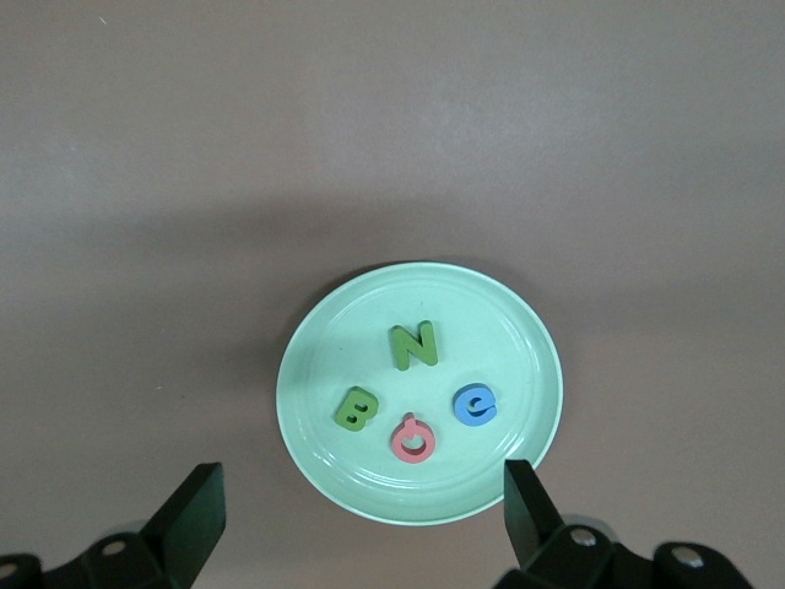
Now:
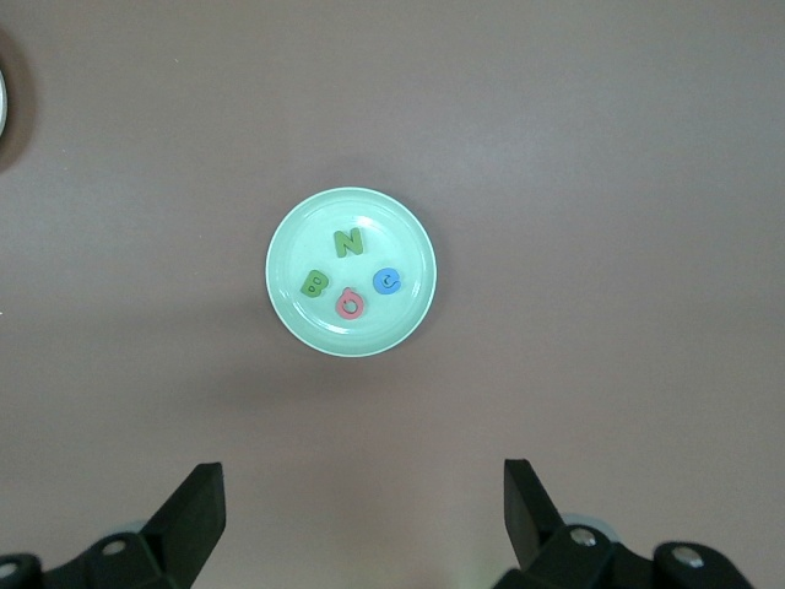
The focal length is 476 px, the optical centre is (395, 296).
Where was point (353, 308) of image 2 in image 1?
[419, 446]
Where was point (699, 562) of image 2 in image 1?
on the gripper
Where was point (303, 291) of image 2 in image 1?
[337, 420]
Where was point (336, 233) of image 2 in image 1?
[393, 330]
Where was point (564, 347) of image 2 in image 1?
[741, 495]
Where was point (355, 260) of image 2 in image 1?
[423, 372]
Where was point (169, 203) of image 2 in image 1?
[107, 277]
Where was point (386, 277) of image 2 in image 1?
[475, 400]
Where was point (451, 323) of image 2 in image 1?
[571, 462]
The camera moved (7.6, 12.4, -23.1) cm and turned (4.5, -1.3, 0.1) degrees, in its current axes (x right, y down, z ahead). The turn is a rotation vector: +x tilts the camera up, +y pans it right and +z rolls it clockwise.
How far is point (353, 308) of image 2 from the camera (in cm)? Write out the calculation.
In image 1: (419, 446)
Lens distortion: small
With the camera's turn undone = (419, 446) rotated by (-4.5, 1.3, -0.1) degrees = (431, 488)
Shift in y = 488 − 308 = 180 px
Pixels from centre = 488 − 296 = 192 px
Depth = (focal length × move down − pixels from centre × move ahead) / shift = (476 × 12.4 − 192 × (-23.1)) / 180 = (5902.4 − (-4435.2)) / 180 = 10337.6 / 180 = 57.4 cm
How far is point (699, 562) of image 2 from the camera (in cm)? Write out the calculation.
In image 1: it moves with the camera, so can't triangulate
Depth ≈ 9.2 cm
